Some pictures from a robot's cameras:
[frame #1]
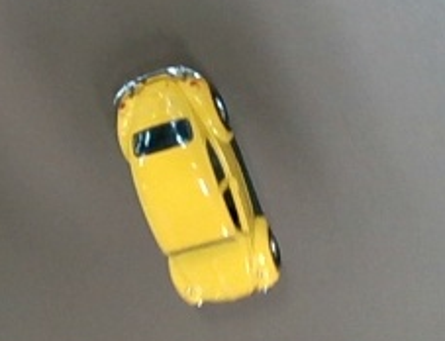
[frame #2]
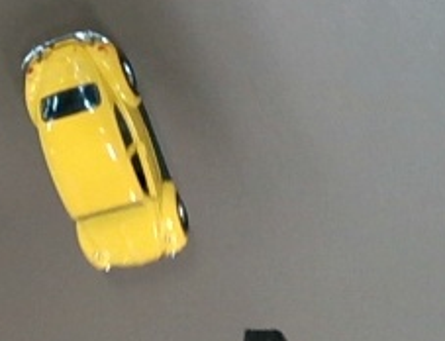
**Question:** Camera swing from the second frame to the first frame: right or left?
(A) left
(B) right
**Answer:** A

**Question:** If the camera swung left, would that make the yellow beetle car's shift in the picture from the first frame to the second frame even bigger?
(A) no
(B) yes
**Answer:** A

